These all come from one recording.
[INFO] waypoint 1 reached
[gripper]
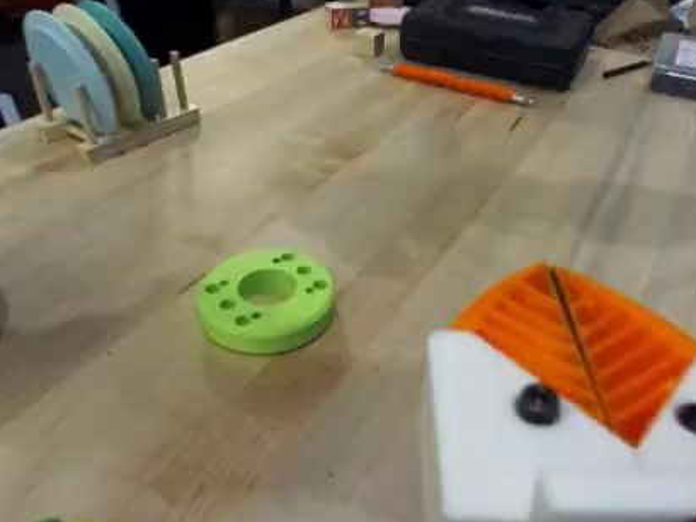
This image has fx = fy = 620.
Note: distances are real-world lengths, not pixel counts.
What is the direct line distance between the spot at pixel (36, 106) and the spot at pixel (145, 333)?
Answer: 55.1 in
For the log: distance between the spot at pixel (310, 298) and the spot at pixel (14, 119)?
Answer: 55.3 in
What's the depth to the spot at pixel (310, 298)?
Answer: 15.9 in
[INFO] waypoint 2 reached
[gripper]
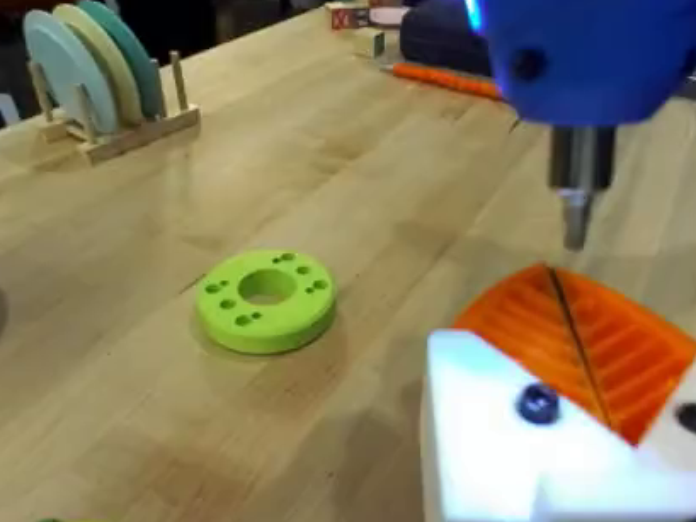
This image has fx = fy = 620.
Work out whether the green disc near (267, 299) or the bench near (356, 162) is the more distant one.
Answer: The bench
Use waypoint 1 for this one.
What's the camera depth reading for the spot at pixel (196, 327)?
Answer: 16.2 in
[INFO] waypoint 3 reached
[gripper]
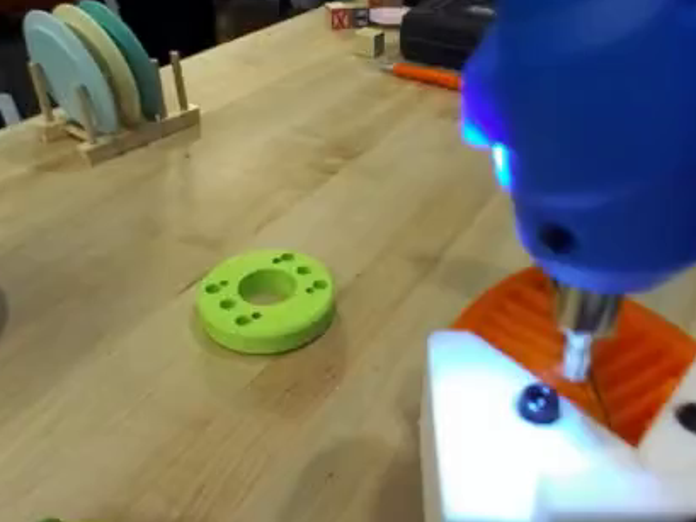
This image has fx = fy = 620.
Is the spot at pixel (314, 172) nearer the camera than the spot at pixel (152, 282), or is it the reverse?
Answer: The spot at pixel (152, 282)
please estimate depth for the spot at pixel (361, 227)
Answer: 20.0 in
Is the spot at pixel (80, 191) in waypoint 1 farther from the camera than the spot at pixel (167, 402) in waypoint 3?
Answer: Yes
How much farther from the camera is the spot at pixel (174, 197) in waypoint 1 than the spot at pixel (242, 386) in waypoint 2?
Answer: 6.5 in
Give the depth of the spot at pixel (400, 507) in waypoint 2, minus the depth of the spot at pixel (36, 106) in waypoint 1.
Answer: -50.2 in
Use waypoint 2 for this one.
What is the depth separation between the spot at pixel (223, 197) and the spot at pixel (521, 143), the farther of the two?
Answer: 3.7 in
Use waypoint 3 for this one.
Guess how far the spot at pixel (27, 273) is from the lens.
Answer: 18.0 in
